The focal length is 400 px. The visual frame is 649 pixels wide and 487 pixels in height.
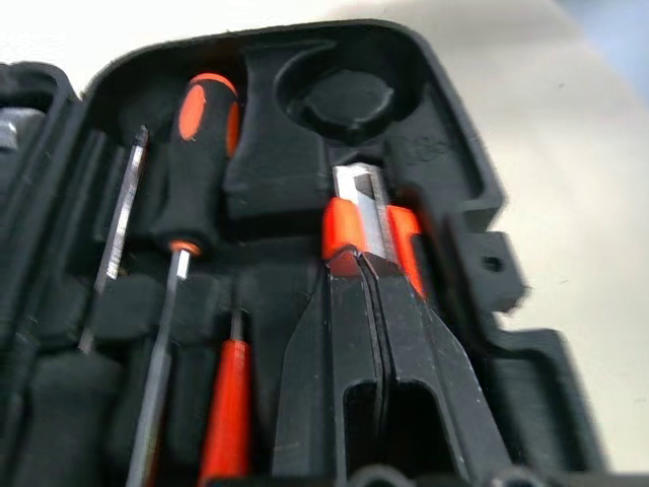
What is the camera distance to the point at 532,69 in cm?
18.6

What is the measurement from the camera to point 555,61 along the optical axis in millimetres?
188

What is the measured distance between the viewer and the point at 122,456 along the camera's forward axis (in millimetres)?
95

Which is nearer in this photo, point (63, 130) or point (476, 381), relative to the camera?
point (476, 381)

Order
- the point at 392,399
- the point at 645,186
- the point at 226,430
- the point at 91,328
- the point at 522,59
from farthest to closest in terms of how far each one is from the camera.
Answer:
1. the point at 522,59
2. the point at 645,186
3. the point at 91,328
4. the point at 226,430
5. the point at 392,399

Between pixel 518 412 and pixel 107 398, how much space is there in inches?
3.88

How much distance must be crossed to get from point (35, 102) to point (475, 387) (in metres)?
0.208

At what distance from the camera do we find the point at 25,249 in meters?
0.121

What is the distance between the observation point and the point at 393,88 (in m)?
0.161

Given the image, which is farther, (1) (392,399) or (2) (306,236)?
(2) (306,236)

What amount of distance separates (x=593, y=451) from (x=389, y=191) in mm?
86

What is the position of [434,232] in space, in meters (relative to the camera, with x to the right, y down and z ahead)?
(0.032, -0.004, 0.115)

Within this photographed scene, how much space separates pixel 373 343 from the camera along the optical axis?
6.4 cm

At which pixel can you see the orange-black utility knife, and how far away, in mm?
(362, 225), 116 mm

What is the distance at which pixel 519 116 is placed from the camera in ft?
0.561

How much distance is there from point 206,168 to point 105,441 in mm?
86

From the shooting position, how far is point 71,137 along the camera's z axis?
0.148 meters

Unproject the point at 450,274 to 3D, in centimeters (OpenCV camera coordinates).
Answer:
(3.3, 0.7, 10.5)
